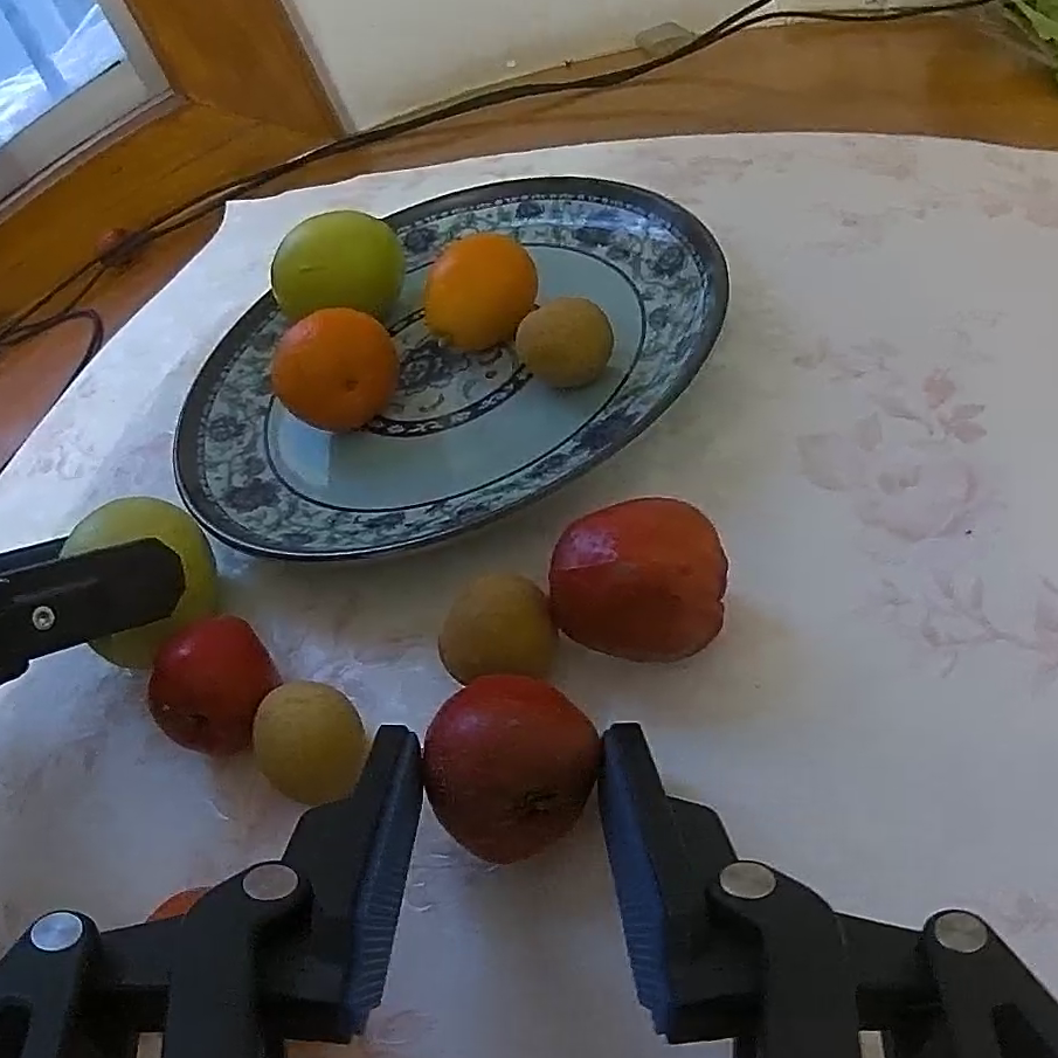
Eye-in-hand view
Looking at a see-through print of this image from behind, is the red apple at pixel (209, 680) to the left or right of the dull brown round fruit at pixel (496, 627)?
Answer:
Right
Is pulling the red apple to the left in the photo a way to move it away from the dull brown round fruit at pixel (496, 627)?
Answer:
Yes
